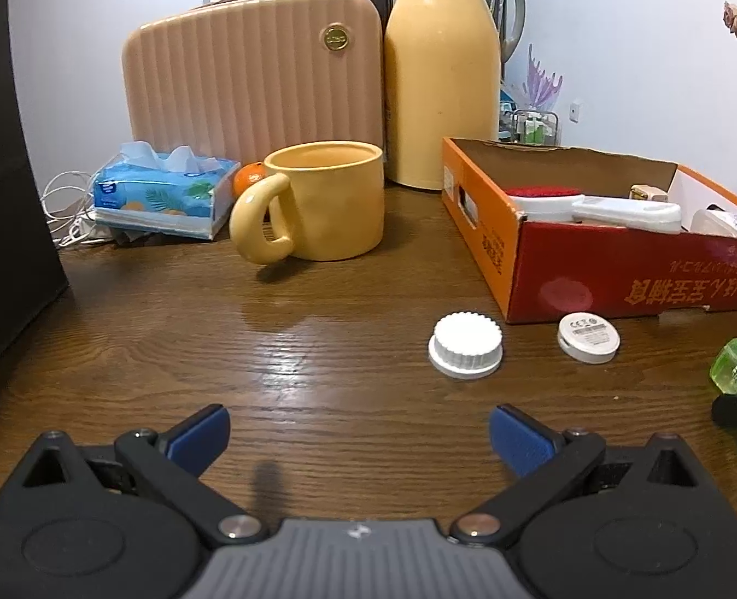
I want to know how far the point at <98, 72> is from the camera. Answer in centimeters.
~209.5 cm

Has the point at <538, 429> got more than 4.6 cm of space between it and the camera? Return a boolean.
True

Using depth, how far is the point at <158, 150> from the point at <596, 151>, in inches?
~20.4 in

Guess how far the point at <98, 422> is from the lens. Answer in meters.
~0.184 m

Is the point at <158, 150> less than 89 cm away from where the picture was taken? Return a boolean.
True

